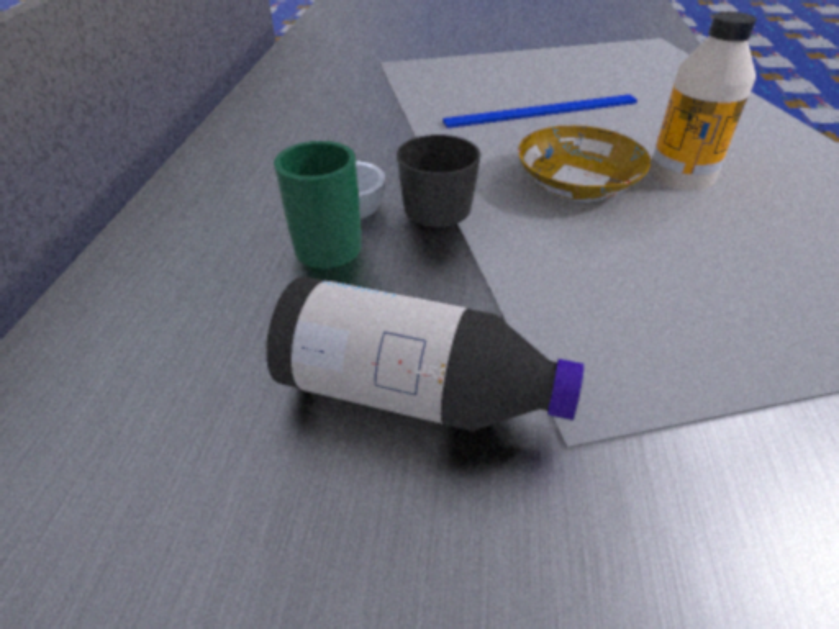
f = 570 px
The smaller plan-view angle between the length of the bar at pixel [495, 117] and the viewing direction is 75 deg.
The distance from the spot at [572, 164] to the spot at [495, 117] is 5 inches.
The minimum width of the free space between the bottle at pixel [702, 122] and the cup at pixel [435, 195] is 7 inches.
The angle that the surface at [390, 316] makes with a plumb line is 82 deg.
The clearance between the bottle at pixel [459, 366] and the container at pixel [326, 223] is 3 inches.
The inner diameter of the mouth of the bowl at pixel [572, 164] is 4 inches.
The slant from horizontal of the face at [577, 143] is 50 deg.
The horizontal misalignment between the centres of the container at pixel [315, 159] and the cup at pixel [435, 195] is 4 inches.
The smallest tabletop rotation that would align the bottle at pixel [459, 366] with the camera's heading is 73 deg.
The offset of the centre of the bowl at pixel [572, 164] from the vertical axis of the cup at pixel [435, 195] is 5 inches.
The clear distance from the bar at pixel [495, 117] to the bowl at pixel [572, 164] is 3 inches.
